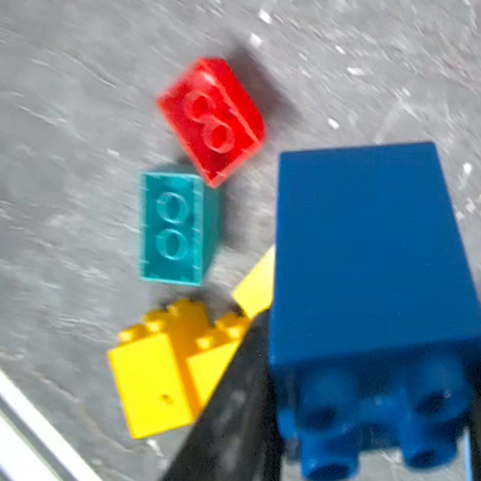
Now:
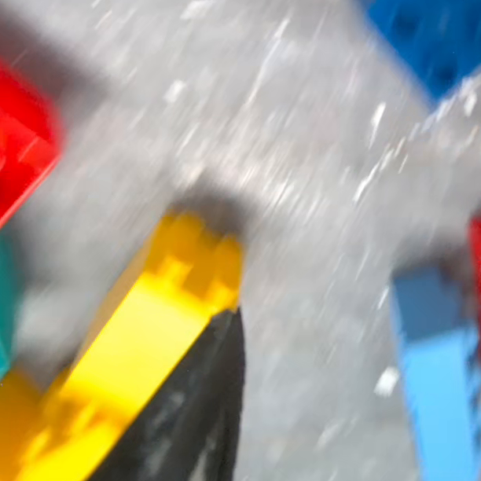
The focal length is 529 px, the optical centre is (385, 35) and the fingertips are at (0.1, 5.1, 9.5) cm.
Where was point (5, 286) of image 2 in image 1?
[213, 229]
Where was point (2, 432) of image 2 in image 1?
[186, 331]
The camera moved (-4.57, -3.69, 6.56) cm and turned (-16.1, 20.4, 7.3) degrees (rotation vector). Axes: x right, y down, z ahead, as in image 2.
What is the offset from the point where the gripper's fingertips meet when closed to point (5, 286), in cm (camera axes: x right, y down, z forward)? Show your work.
Same point in image 1: (213, 229)
Lens distortion: small
Without the rotation = (213, 229) rotated by (16.1, -20.4, -7.3) degrees = (11, 127)
Shift in y = 127 − 286 = -159 px
Pixels from centre = 127 − 35 = 92 px
Depth = (focal length × move down − pixels from centre × move ahead) ÷ shift = (529 × (-3.69) − 92 × 6.56) ÷ (-159) = (-1952.01 − 603.52) ÷ (-159) = -2555.53 ÷ (-159) = 16.1 cm
Right of the camera ≈ -11.6 cm
Down from the camera ≈ 7.1 cm
From the fingertips = (right, down, depth) − fingertips = (-11.6, 7.1, 16.1) − (0.1, 5.1, 9.5) = (-11.7, 2.0, 6.6) cm
Between the fingers? no
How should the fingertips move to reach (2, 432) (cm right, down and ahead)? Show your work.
Same point in image 1: (186, 331)
Lens distortion: small
Without the rotation = (186, 331) rotated by (16.1, -20.4, -7.3) degrees = (9, 232)
Shift in y = 232 − 432 = -200 px
Pixels from centre = 232 − 35 = 197 px
Depth = (focal length × move down − pixels from centre × move ahead) ÷ shift = (529 × (-3.69) − 197 × 6.56) ÷ (-200) = (-1952.01 − 1292.32) ÷ (-200) = -3244.33 ÷ (-200) = 16.2 cm
Right of the camera ≈ -11.7 cm
Down from the camera ≈ 11.4 cm
From the fingertips = (right, down, depth) − fingertips = (-11.7, 11.4, 16.2) − (0.1, 5.1, 9.5) = (-11.8, 6.3, 6.7) cm
Between the fingers? no
